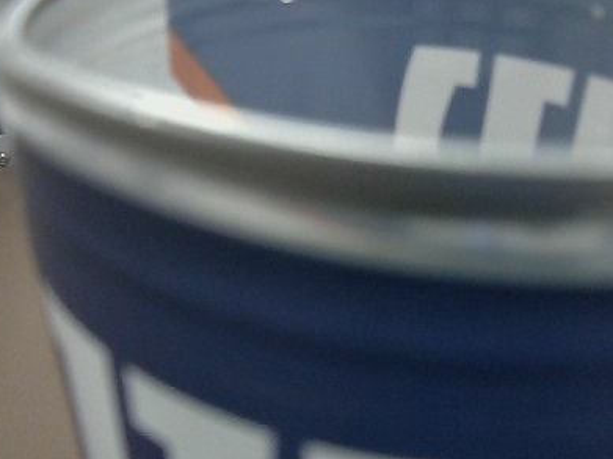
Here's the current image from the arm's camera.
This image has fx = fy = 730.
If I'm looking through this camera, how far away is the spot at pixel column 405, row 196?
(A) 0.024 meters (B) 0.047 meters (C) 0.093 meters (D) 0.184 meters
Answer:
C
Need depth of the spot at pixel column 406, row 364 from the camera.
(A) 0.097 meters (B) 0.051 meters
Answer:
A
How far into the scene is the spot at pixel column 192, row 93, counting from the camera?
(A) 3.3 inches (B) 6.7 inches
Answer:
B
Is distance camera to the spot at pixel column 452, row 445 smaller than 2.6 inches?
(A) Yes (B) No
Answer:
B
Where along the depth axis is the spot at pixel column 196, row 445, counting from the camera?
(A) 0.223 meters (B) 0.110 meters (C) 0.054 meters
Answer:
B
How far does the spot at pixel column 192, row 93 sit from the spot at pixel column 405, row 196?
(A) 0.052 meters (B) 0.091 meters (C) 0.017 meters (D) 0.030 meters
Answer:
B
